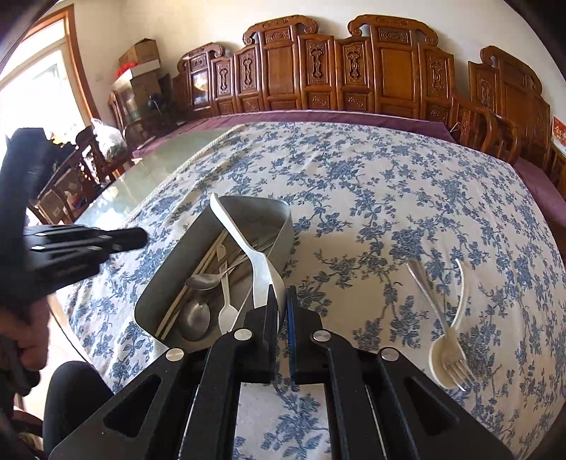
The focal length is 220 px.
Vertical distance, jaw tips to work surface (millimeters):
101
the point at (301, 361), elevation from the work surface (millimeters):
142
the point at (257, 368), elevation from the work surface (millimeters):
146
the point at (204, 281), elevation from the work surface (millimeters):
24
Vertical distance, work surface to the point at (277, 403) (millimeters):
0
